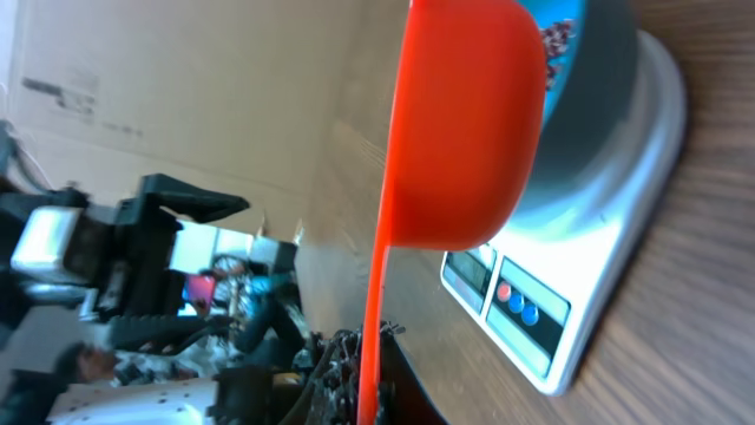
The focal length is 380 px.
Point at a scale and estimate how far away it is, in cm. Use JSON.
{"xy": [531, 283], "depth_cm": 24.5}
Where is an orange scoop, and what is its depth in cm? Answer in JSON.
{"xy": [470, 83], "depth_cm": 9.1}
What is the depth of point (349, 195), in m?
0.73
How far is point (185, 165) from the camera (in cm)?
93.7
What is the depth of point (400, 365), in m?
0.07
